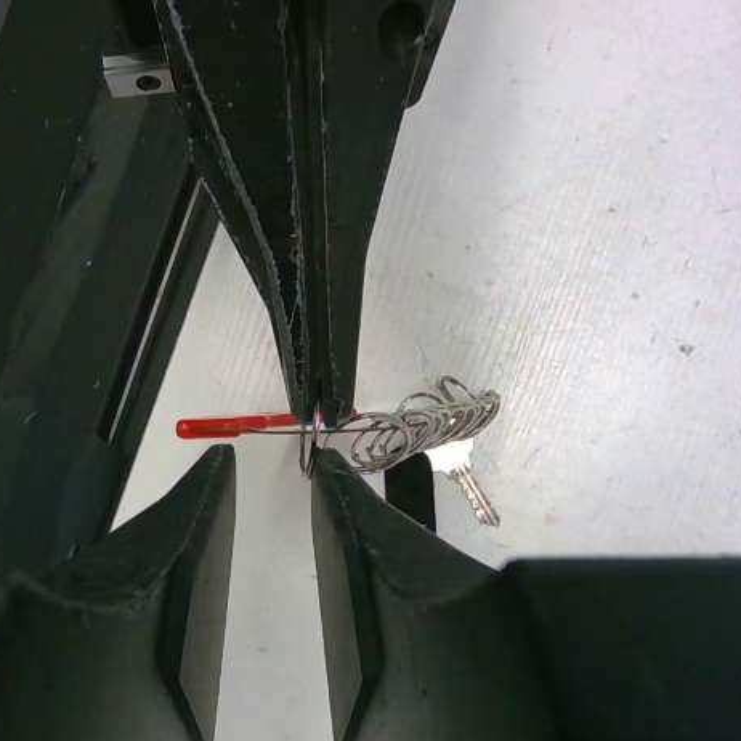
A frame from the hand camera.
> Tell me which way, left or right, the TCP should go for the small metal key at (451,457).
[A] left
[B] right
B
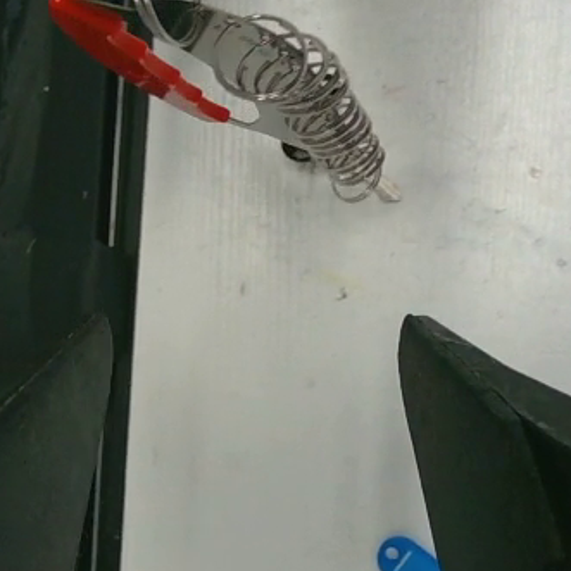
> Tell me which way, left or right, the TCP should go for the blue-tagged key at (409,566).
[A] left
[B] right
B
